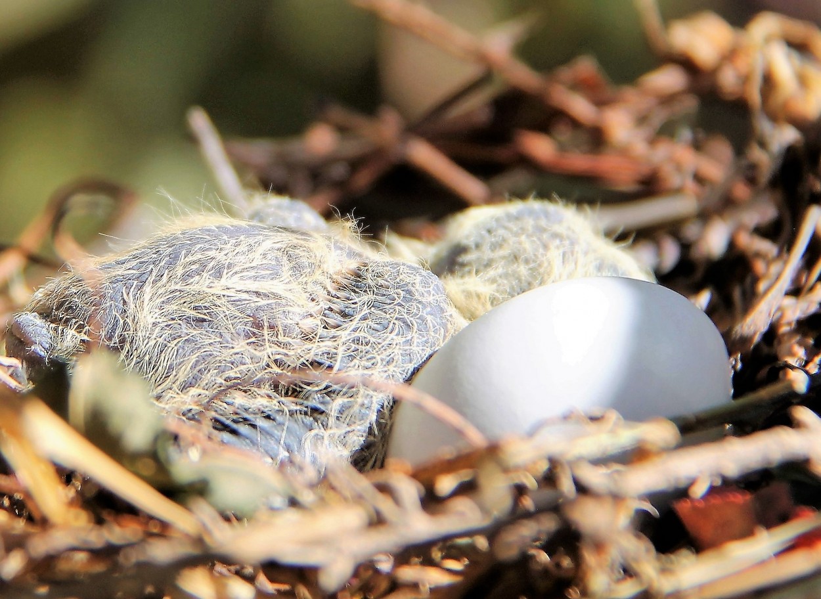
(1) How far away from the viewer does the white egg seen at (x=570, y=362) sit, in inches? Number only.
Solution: 3.9
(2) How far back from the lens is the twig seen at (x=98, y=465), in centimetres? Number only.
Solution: 8.4
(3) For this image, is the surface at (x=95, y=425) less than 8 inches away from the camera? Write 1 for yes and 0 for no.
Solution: 1
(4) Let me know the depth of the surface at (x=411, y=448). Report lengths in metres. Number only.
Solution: 0.102
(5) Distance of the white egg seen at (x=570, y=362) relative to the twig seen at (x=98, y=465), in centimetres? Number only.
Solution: 4.0
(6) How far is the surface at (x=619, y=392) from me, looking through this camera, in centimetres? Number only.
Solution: 9.7
